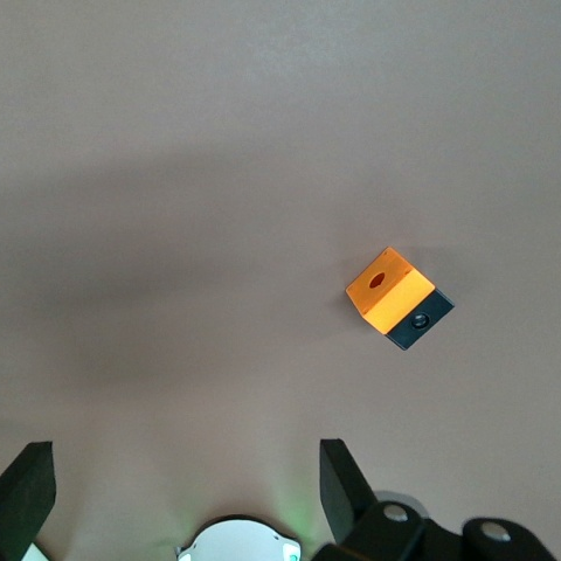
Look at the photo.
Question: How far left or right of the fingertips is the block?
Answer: Right by 19.3 centimetres

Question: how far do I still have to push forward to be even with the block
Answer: ~29.2 centimetres

